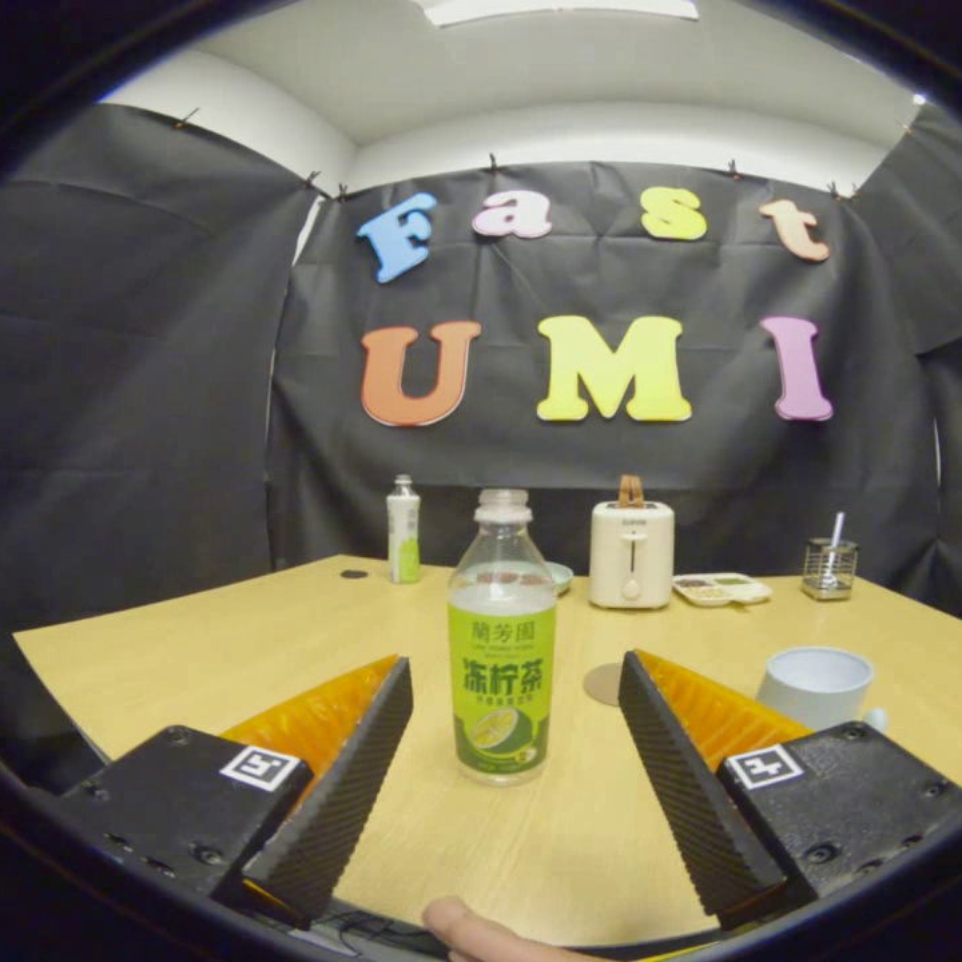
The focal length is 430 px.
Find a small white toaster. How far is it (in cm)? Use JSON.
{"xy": [631, 576], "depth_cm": 58.4}
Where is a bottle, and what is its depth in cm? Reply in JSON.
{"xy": [500, 585], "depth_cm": 20.4}
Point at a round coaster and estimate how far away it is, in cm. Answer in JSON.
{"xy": [600, 683], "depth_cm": 34.8}
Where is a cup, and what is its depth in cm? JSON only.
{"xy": [838, 679], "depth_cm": 17.4}
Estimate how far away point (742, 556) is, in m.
0.82
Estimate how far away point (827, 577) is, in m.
0.54
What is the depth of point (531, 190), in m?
0.98
